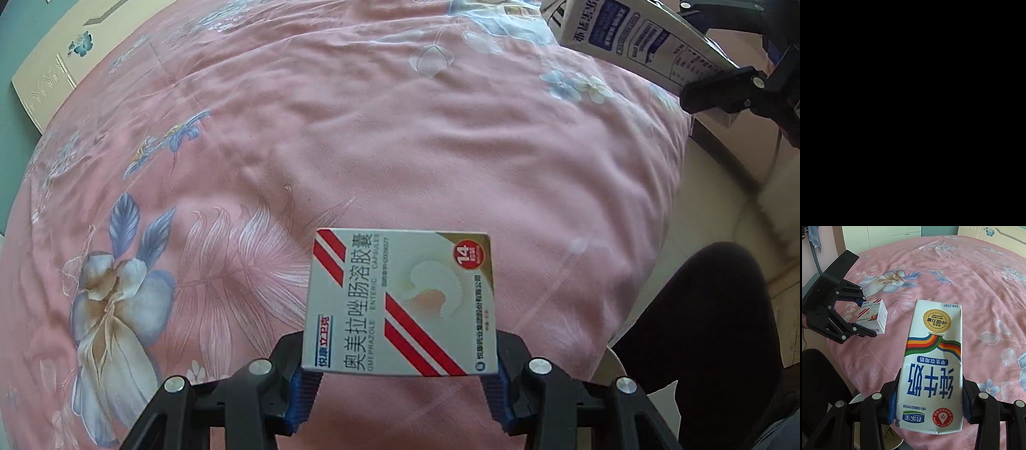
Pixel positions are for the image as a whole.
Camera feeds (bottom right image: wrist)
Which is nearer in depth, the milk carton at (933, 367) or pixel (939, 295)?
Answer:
the milk carton at (933, 367)
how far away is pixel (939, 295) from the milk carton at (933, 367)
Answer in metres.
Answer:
0.331 metres
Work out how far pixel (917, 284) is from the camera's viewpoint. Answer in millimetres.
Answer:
425 millimetres
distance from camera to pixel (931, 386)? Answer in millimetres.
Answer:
88 millimetres
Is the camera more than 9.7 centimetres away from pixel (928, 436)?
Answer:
yes
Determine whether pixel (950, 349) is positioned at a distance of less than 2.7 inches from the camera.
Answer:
no
